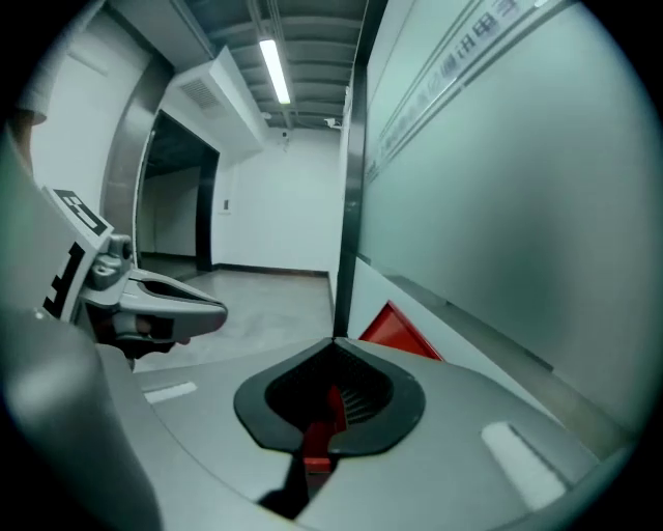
[request] Give me the depth of pixel (306,289). Give it in meters.
[reply] 2.43 metres
[request] How far off is pixel (433,202) from whoever took this picture (meters)?
[reply] 0.30 metres
[request] What distance is pixel (224,193) from the camera at (meters)?
[reply] 2.99 metres
[request] What is the direct line distance between pixel (224,193) and pixel (213,219) (meters)?
[reply] 0.64 metres
[request] Checking: how far is pixel (324,282) from my camera right now (meters)?
[reply] 2.80 metres
[request] Estimate depth: pixel (262,163). Give it in meters.
[reply] 2.93 metres
[request] Estimate, in the real 3D scene, the distance from pixel (262,163) to pixel (306,289). Give it in meters.
[reply] 2.83 metres
[request] Give me the depth of pixel (231,322). Give it in meters.
[reply] 1.39 metres
